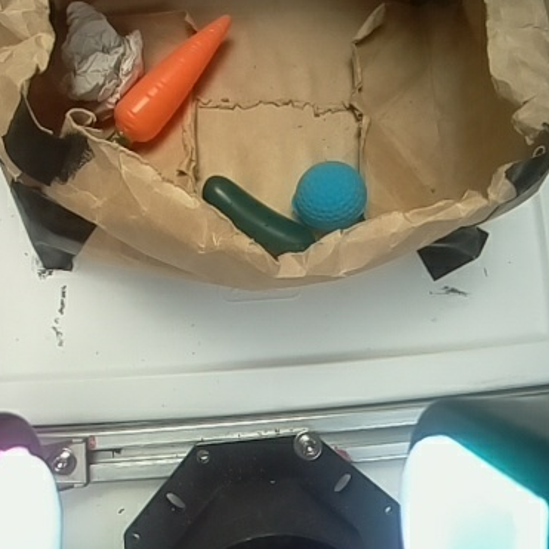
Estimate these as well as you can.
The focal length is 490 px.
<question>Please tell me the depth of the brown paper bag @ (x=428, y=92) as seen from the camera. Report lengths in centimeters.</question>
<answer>29.2 cm</answer>
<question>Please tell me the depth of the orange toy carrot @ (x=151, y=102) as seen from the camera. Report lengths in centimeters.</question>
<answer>28.2 cm</answer>
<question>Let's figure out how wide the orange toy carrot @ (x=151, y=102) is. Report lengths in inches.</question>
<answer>0.9 in</answer>
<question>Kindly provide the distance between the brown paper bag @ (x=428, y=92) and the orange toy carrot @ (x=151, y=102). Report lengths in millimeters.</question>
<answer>168 mm</answer>
